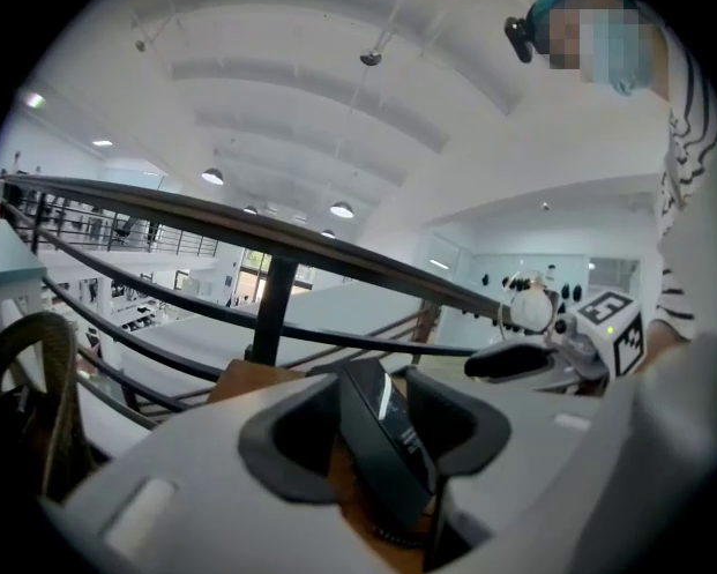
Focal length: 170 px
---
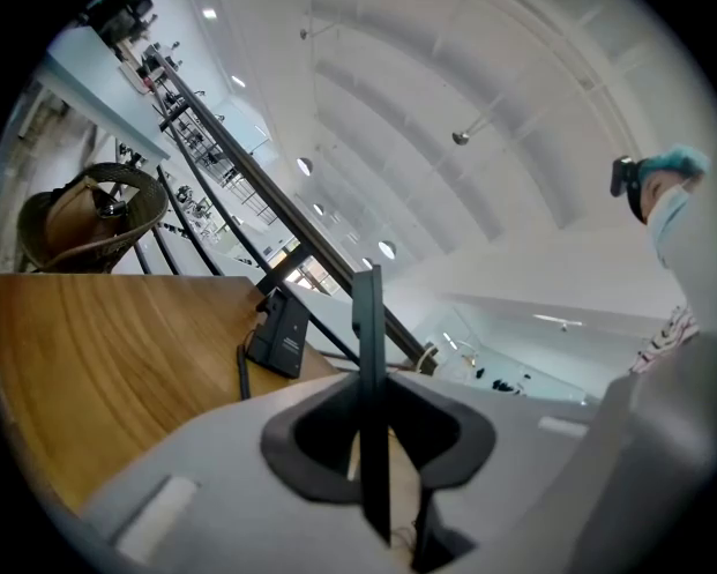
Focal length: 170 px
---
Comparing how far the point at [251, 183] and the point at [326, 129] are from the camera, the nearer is the point at [251, 183].
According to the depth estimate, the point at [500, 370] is 3.03 m from the camera.
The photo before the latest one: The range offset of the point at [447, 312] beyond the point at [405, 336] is 1.59 m.
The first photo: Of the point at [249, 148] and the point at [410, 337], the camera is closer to the point at [410, 337].
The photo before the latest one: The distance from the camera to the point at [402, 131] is 2.63 m.
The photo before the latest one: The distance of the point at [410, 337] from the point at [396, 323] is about 0.45 m.
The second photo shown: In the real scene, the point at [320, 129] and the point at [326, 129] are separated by 0.25 m, point to point.
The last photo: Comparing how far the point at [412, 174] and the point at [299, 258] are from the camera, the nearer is the point at [299, 258].
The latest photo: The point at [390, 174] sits 4.09 m from the camera.
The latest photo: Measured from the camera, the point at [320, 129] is 4.08 m away.
